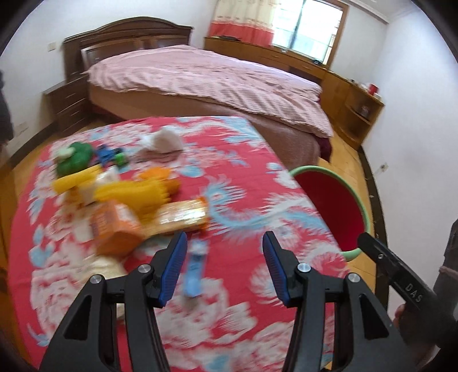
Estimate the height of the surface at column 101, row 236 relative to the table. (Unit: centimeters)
4.6 cm
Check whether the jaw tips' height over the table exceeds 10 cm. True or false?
False
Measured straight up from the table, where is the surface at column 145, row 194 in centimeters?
4.8 cm
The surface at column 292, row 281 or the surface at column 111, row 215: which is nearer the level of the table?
The surface at column 111, row 215
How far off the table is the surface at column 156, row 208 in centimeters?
1.9 cm
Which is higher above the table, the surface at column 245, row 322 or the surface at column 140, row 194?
The surface at column 140, row 194
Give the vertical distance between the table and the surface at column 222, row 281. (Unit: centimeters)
0.0 cm
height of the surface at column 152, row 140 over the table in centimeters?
2.9 cm
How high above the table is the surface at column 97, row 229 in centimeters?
4.4 cm
